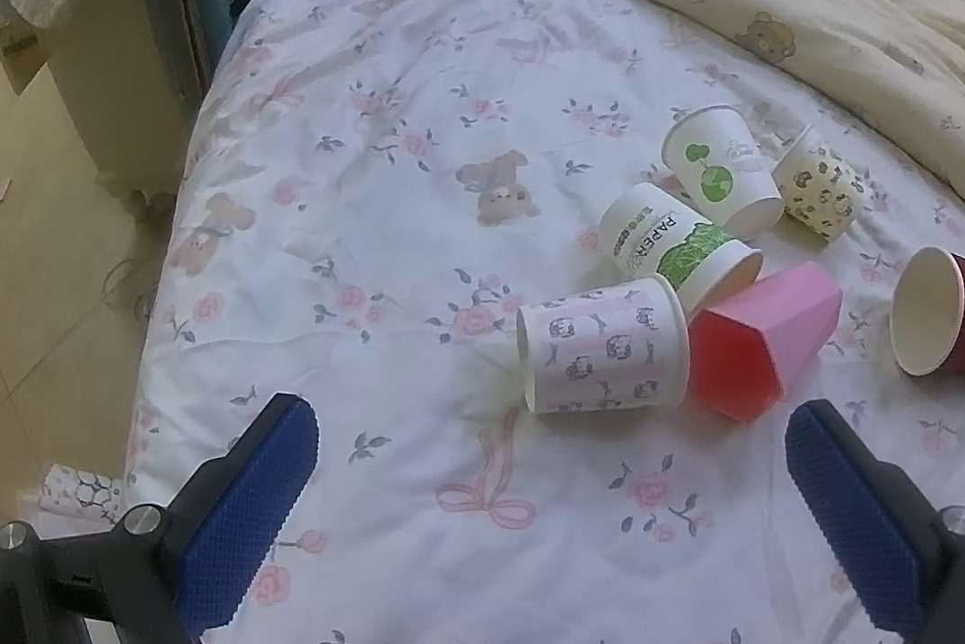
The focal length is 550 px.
> What does the pink-patterned paper cup @ (609, 346) measure across? Report lengths in centimetres.
Approximately 7.6 centimetres.
> Tell me the distance between the camera and the pink-patterned paper cup @ (609, 346). Report lengths in centimetres.
Approximately 24.5 centimetres.
